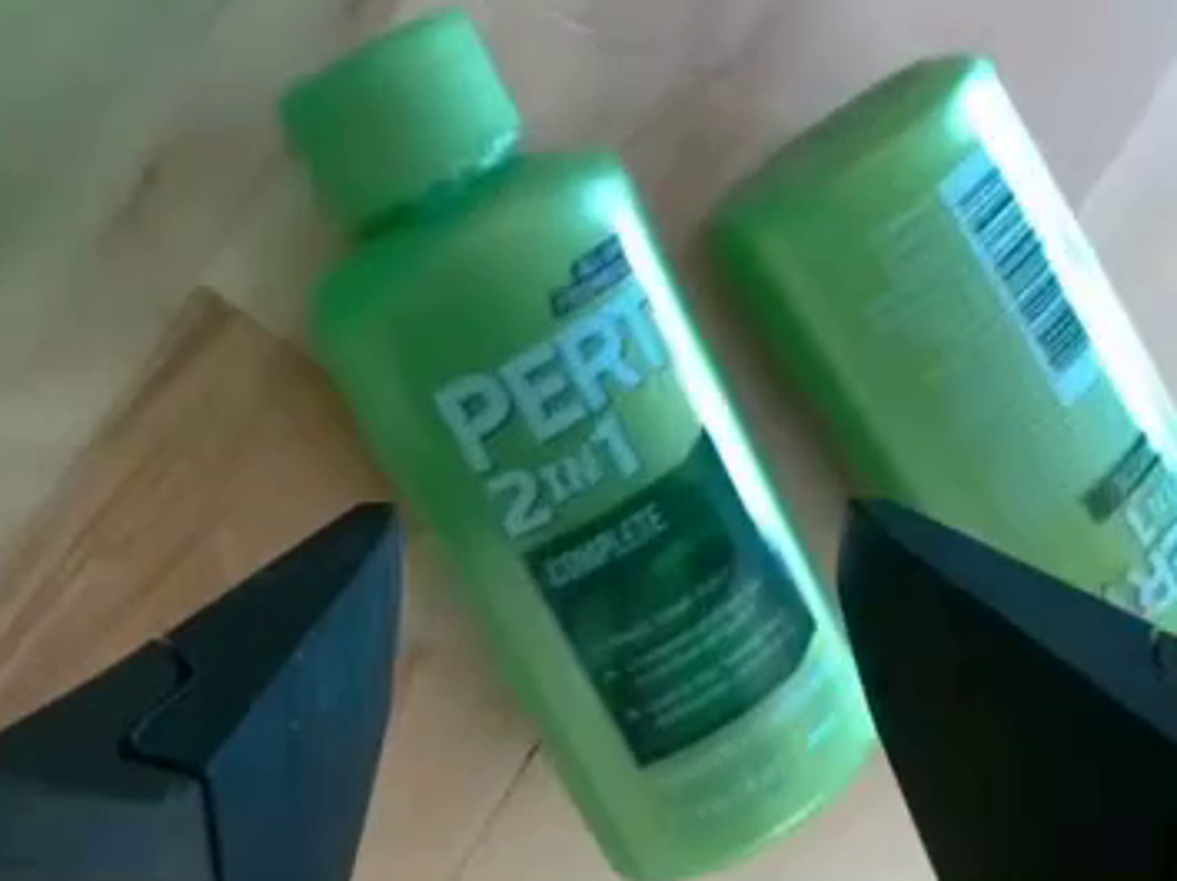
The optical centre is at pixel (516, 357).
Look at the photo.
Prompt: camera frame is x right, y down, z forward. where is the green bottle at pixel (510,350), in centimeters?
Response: (-0.3, 0.0, 10.8)

